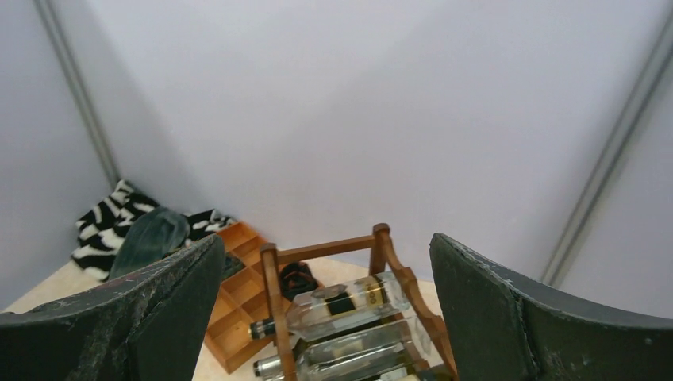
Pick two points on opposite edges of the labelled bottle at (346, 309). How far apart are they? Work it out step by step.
Real size ≈ 7.5 cm
Opposite edges: (338, 284), (352, 327)
Size in pixels = √((352 - 338)² + (327 - 284)²) = 45 px
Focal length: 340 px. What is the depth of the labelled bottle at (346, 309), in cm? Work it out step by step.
Depth = focal length × real size / size in pixels = 340 × 7.5 / 45 = 56.7 cm
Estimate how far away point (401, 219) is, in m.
0.820
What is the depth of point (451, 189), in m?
0.741
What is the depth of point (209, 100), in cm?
81.0
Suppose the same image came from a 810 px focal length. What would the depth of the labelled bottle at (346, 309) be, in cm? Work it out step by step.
Depth = focal length × real size / size in pixels = 810 × 7.5 / 45 = 135.0 cm
